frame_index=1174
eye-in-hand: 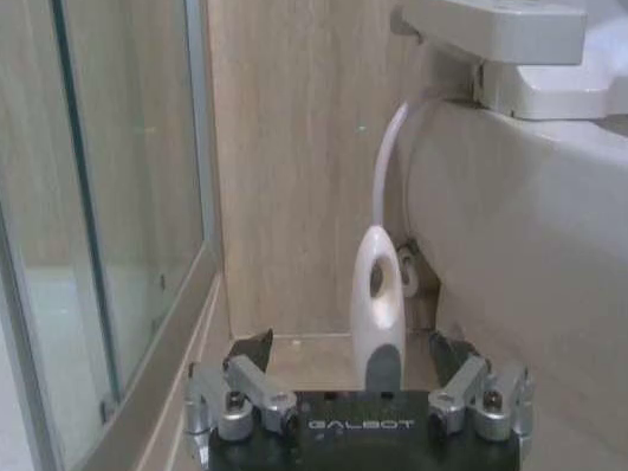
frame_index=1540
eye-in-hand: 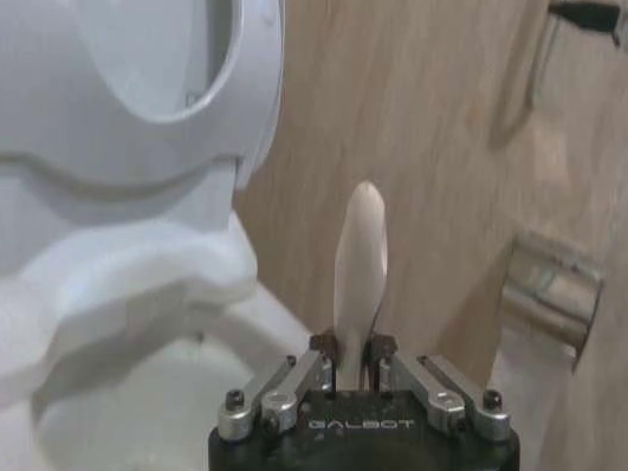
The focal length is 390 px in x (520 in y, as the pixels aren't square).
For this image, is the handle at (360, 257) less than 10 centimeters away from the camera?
No
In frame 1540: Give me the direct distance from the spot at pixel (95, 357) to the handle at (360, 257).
About 37.5 centimeters
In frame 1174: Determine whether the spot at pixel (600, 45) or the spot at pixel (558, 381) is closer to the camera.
The spot at pixel (558, 381)
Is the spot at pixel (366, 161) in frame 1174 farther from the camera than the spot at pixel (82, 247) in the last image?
Yes
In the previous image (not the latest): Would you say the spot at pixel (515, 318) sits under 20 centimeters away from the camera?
No
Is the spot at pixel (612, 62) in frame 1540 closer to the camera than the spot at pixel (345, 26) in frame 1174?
Yes
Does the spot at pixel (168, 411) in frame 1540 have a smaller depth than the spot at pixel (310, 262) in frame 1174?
Yes
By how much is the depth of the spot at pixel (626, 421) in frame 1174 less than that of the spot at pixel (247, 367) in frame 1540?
27.7 centimeters
